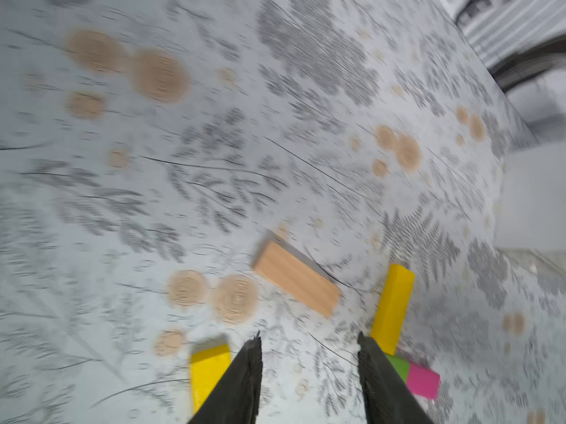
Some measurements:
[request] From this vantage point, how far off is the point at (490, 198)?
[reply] 366mm.
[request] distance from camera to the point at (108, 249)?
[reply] 183mm.
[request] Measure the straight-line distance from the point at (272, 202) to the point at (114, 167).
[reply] 123mm.
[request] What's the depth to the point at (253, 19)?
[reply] 232mm.
